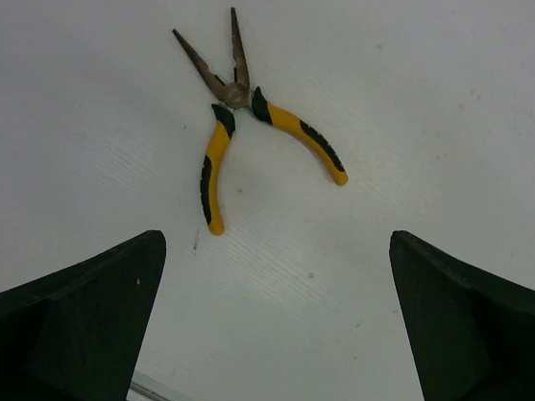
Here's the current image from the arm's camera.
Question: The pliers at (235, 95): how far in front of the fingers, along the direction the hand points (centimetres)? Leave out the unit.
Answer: 13.9

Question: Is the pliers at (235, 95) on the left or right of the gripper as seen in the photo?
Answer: left

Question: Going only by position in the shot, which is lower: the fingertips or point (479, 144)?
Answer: the fingertips

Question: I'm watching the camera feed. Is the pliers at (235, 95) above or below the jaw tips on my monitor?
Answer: above

